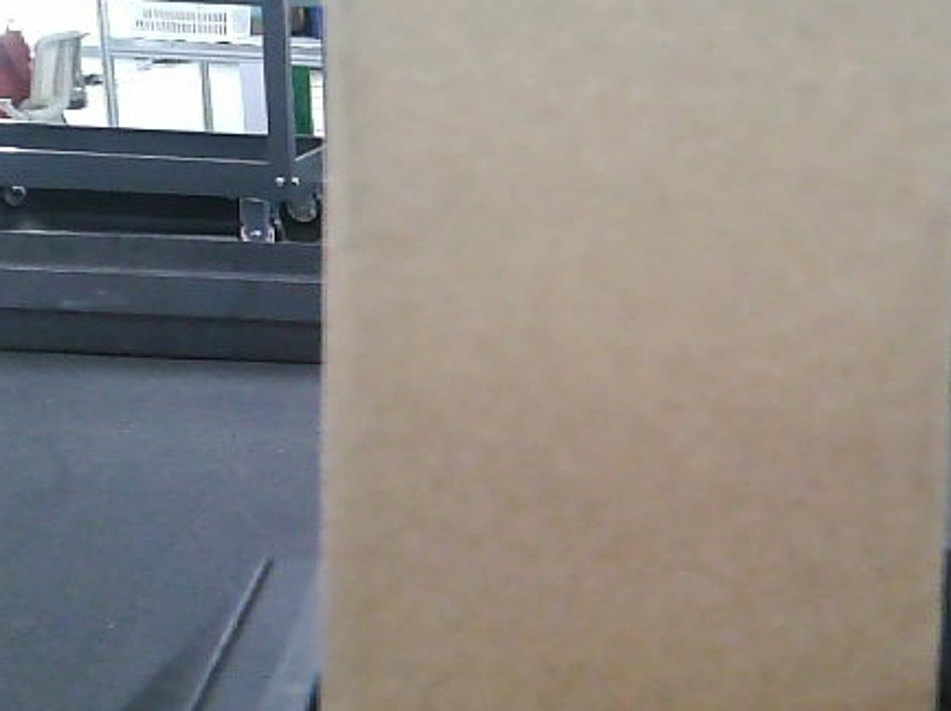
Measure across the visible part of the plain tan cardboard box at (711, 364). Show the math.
Real span ≈ 4.9 cm
Edges: (328, 364), (949, 364)
Span in the image = 949 - 328 = 621 px
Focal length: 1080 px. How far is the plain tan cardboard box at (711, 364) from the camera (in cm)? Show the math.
Distance = focal length × real span / span in the image = 1080 × 4.9 / 621 = 8.5 cm
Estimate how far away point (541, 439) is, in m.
0.087
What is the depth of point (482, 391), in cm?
8.6
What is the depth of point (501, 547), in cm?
8.7
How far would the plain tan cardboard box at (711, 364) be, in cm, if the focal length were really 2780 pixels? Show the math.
Distance = focal length × real span / span in the image = 2780 × 4.9 / 621 = 21.9 cm
